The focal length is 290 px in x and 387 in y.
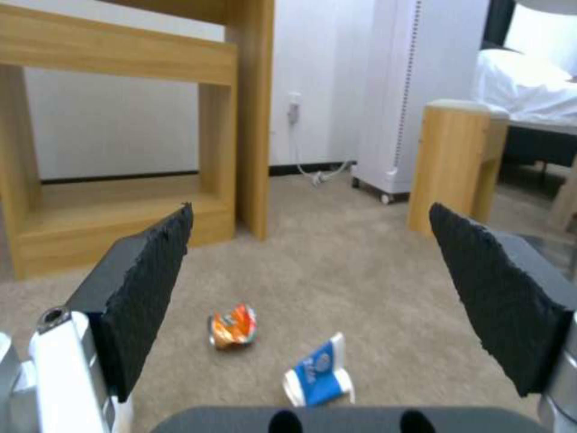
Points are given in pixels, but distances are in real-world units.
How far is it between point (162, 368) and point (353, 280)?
0.54 meters

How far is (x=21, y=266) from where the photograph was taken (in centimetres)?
71.5

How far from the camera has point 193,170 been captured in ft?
4.89

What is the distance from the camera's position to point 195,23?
4.540 feet

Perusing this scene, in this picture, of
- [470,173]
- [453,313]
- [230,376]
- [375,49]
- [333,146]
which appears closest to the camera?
[230,376]

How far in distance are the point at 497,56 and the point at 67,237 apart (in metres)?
2.64

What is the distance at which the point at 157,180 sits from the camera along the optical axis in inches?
46.05

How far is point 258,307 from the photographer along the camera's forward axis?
0.72m

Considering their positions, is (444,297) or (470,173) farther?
(470,173)

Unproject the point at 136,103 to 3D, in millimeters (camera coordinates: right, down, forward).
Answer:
(-691, -383, 1298)

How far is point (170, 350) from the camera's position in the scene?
0.58 m

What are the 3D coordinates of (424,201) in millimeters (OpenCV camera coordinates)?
(550, -47, 1182)

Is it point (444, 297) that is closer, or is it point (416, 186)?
point (444, 297)

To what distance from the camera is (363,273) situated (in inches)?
35.38

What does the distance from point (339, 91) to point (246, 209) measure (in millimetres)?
1105

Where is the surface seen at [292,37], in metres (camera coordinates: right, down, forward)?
(0.016, -0.750, 1.616)

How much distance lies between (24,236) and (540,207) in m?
2.34

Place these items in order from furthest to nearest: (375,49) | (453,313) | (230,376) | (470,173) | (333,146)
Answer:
(333,146) > (375,49) > (470,173) > (453,313) > (230,376)

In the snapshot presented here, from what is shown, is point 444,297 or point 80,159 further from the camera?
point 80,159

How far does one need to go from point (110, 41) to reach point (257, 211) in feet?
1.78

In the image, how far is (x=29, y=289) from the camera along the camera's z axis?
691 millimetres

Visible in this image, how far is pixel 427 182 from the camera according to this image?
1162 mm

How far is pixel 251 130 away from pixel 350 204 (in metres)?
0.66
